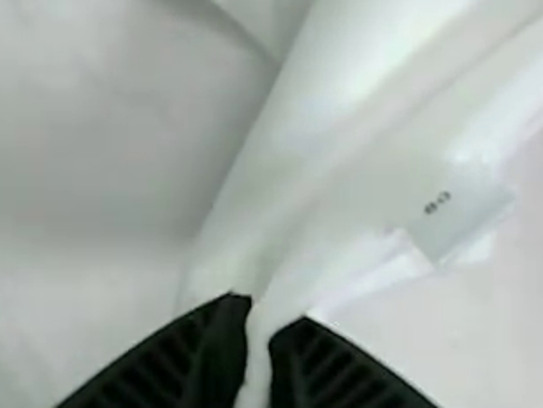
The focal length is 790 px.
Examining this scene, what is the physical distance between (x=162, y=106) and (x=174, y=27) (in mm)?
17

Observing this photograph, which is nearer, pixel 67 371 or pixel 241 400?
pixel 241 400

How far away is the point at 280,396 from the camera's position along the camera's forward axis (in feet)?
0.410

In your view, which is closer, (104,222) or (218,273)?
(218,273)

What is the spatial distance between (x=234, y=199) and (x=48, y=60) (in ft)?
0.162

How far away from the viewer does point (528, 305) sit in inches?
7.64

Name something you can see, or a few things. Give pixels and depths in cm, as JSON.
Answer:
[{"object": "small white label", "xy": [452, 211], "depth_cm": 14.5}]

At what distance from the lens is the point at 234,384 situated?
12.6cm

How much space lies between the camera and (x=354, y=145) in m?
0.152

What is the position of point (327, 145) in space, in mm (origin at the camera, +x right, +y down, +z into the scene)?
(11, -11, 152)

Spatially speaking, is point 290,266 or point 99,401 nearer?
point 99,401

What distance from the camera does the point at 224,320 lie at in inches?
5.01

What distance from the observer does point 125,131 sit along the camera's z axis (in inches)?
6.84

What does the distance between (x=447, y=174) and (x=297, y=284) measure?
0.035 m

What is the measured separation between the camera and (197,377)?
11.2 cm

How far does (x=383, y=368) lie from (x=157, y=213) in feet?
0.275

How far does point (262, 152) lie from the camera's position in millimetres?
155

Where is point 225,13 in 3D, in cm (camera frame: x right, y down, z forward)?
(-0.9, -3.9, 16.2)
